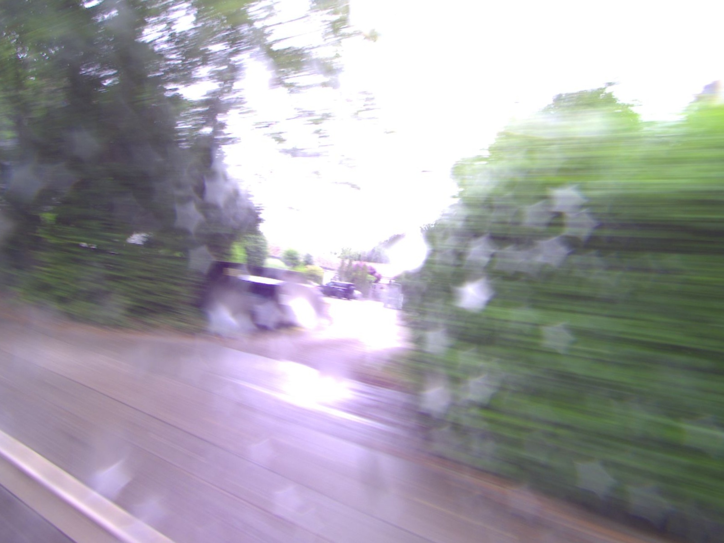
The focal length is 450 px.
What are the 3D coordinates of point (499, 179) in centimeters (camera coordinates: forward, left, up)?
(406, -122, 79)

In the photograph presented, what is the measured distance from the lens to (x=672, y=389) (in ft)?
9.12

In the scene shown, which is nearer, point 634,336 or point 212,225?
point 634,336

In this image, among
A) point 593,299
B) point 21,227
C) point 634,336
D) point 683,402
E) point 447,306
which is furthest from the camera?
point 21,227

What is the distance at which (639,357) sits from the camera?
2.90 meters

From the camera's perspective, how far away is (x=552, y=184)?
3.60m

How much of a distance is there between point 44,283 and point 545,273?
9.20 metres

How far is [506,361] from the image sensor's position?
11.6 ft

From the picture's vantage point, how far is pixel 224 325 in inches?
440

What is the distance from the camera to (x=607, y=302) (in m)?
3.13

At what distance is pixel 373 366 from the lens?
8997mm

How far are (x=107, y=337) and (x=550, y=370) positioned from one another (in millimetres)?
7471

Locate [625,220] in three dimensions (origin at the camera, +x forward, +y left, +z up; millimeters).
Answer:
(3024, -1730, 320)

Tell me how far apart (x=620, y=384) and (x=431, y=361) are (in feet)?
5.92

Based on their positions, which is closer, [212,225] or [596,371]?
[596,371]

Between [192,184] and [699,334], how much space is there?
8660 mm

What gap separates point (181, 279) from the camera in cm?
990

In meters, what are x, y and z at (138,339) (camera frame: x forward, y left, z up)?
(8.20, 4.20, -1.23)

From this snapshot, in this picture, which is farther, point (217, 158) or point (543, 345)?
point (217, 158)

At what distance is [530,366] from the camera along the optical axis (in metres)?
3.40

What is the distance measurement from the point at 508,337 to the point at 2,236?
34.3 feet

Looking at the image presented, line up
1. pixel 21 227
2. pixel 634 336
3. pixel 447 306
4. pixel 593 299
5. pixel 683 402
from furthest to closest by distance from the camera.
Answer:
pixel 21 227
pixel 447 306
pixel 593 299
pixel 634 336
pixel 683 402

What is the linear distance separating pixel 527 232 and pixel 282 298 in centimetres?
1010
